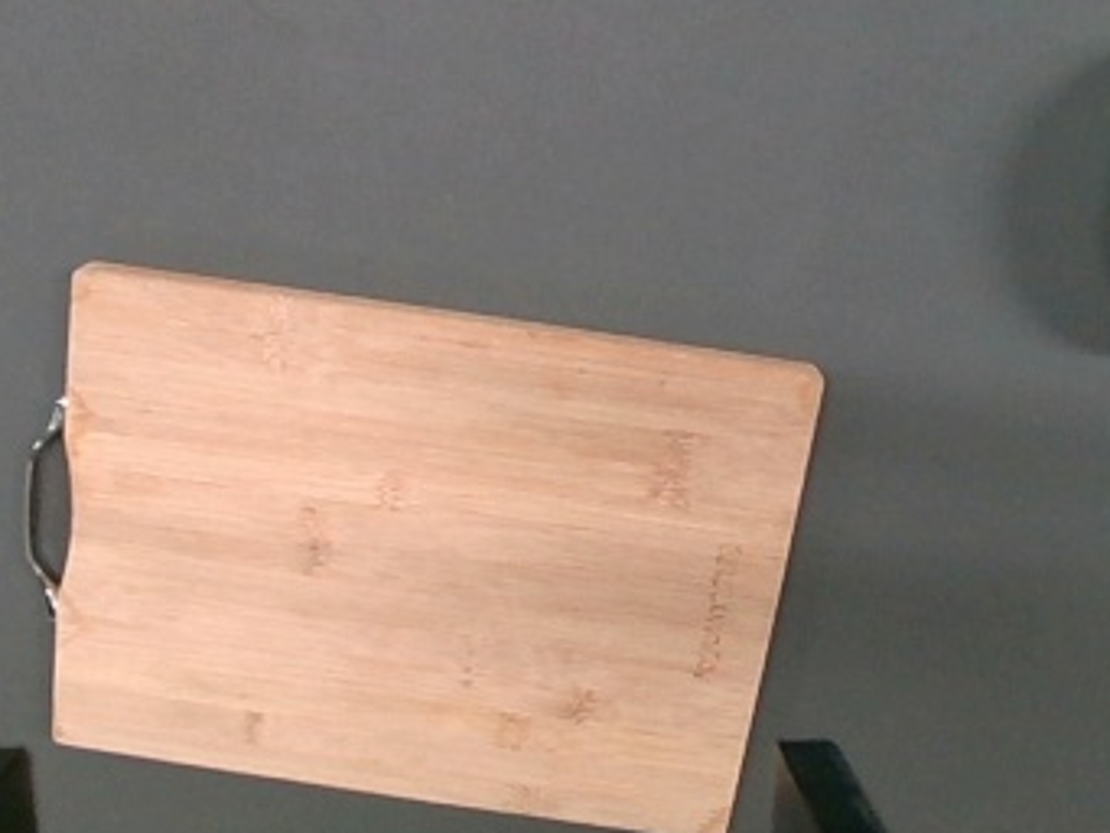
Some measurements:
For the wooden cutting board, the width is 33 cm.
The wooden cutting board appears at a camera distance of 57 cm.
